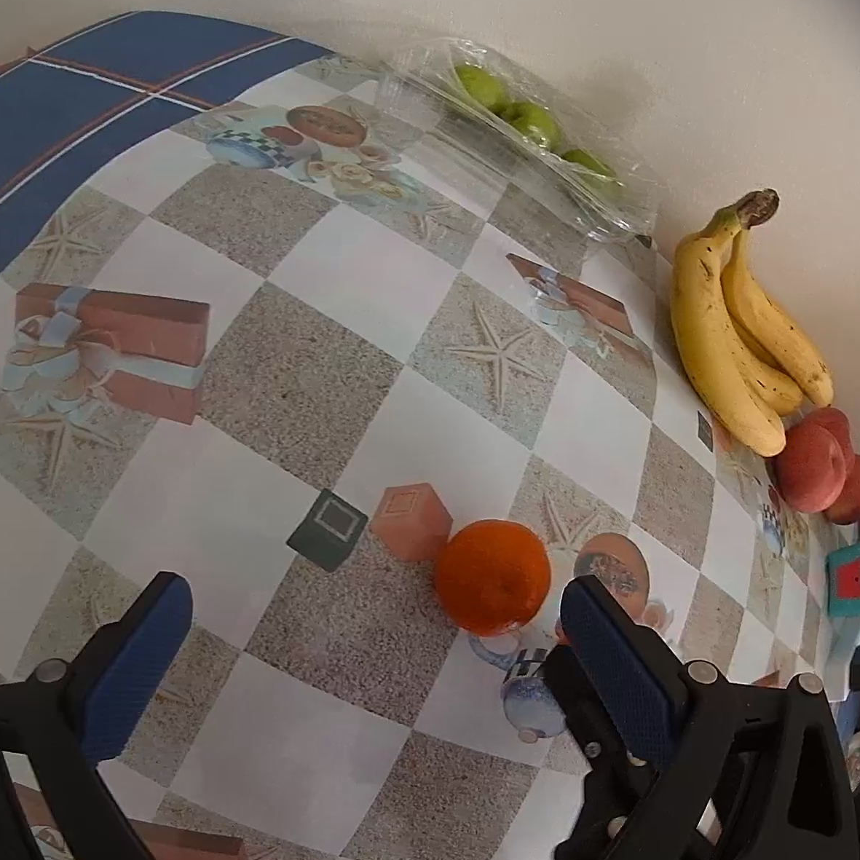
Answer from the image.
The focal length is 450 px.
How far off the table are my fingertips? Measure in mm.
19 millimeters

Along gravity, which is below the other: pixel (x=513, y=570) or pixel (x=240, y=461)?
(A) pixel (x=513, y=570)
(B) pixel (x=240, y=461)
B

